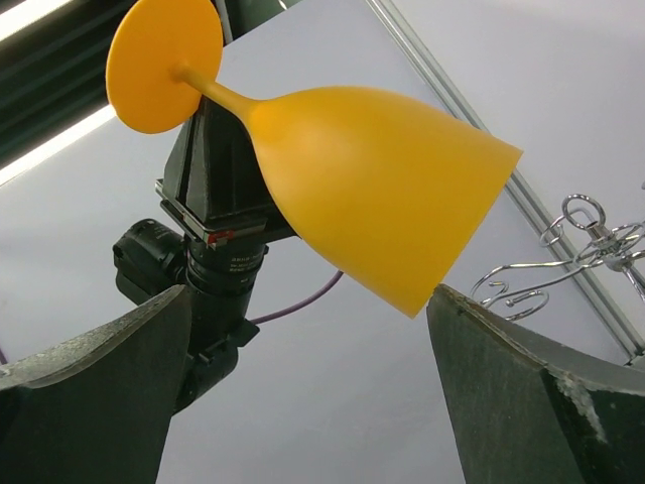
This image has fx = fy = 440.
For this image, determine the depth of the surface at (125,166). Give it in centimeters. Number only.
82.7

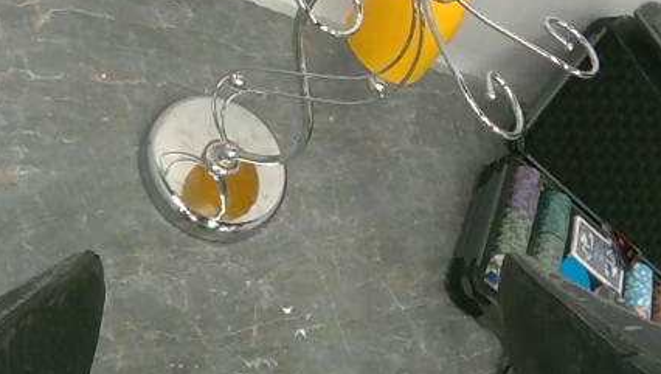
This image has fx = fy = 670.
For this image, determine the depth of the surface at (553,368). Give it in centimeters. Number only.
11.6

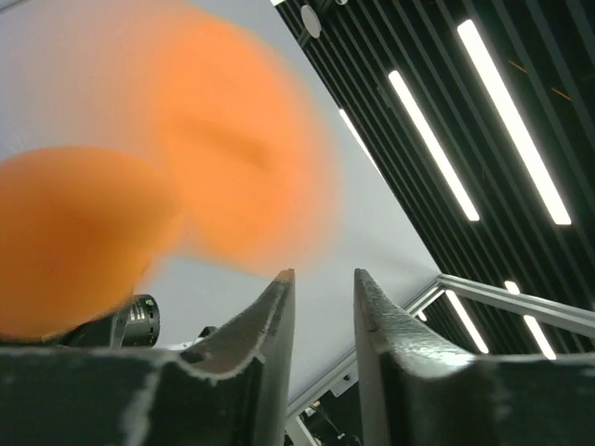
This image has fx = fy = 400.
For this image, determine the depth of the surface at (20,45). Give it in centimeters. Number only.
82.0

